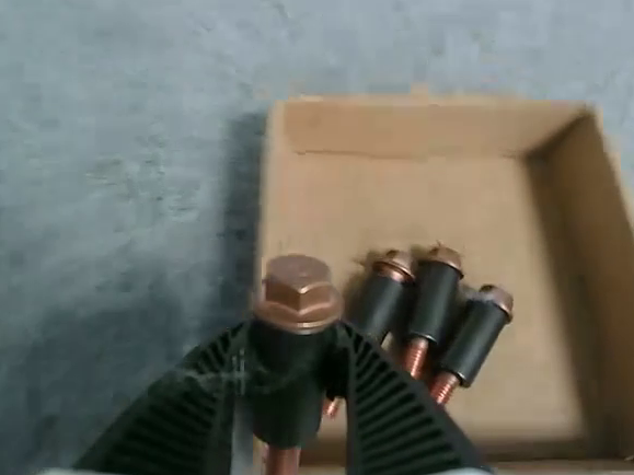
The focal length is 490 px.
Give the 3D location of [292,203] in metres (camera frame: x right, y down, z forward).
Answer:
(-0.012, -0.017, 0.247)

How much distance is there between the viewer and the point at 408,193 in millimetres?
255

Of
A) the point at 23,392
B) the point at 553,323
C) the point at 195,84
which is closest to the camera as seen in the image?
the point at 23,392

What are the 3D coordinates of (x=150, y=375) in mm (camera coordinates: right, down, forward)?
(-69, 58, 206)

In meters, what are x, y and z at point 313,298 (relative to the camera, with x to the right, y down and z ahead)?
(-0.001, 0.013, 0.105)

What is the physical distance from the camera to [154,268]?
0.750ft

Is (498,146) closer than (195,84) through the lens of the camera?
Yes

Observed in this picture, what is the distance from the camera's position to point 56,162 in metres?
0.252

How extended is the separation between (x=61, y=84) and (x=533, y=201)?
0.865ft

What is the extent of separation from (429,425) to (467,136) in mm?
191

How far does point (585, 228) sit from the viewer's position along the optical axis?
23.4 cm

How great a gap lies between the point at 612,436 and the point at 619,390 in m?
0.019

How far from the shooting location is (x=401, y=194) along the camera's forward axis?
10.00 inches

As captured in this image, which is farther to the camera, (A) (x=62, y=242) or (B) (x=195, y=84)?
(B) (x=195, y=84)

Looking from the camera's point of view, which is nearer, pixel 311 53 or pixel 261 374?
pixel 261 374

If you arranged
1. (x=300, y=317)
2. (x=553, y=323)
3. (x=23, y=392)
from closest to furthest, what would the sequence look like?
(x=300, y=317), (x=23, y=392), (x=553, y=323)

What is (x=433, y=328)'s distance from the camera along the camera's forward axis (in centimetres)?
20.6

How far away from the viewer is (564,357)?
21.9 centimetres

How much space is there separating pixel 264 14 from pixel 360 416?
28.8 cm

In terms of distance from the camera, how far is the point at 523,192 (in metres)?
0.260

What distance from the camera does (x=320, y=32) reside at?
0.313 m

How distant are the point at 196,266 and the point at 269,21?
0.174m

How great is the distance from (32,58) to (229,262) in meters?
0.175
